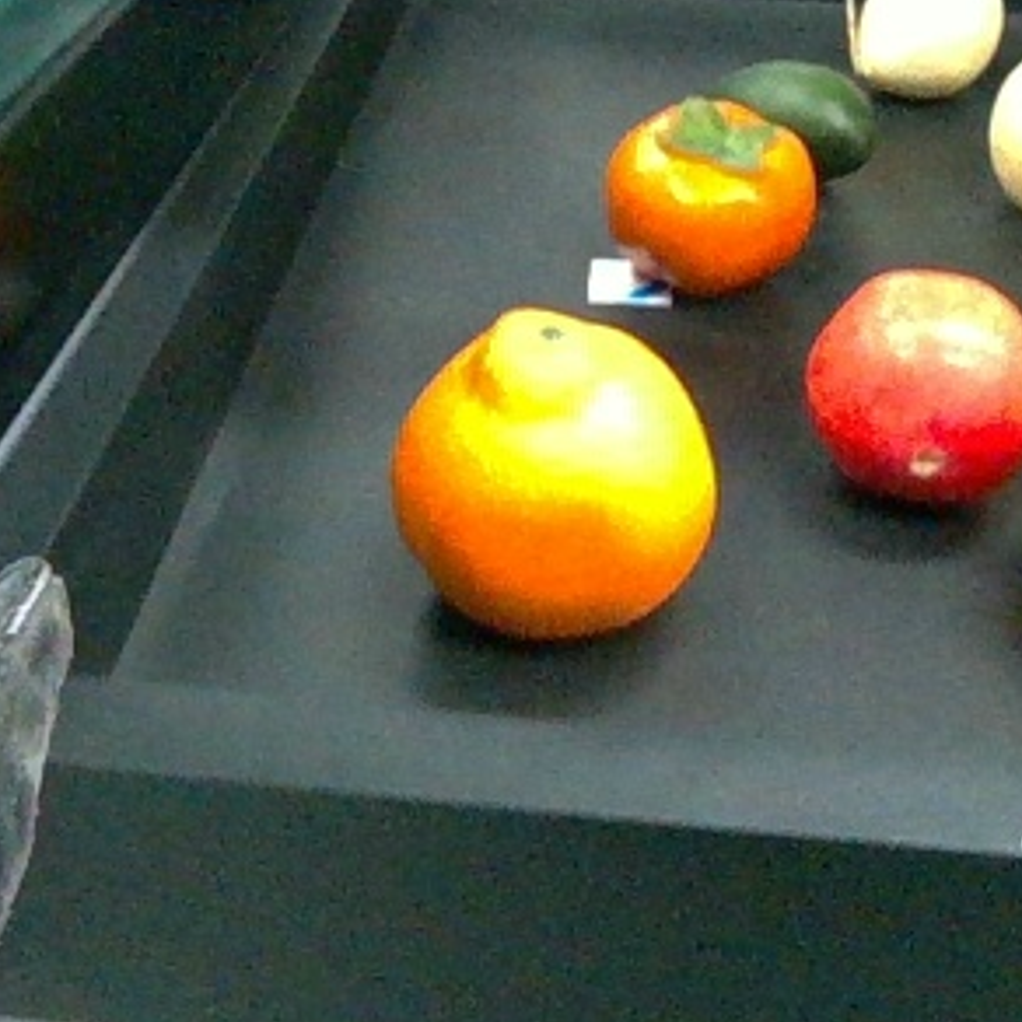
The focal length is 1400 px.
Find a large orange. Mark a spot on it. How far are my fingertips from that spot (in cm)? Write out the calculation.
Where the fingertips would meet: pixel (617, 618), depth ≈ 10.2 cm
Large orange: pixel (558, 470), depth ≈ 38.3 cm
Ahead = object depth - fingertip depth = 38.3 - 10.2 = 28.1 cm
Right of the fingertips ≈ 0.8 cm
Down from the fingertips ≈ 1.8 cm
Straight-line distance = √(ahead² + right² + down²) = √(28.1² + 0.8² + 1.8²) = 28.2 cm
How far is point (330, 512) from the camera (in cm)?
45.9
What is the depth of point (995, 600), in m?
0.433
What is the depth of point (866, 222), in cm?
67.6
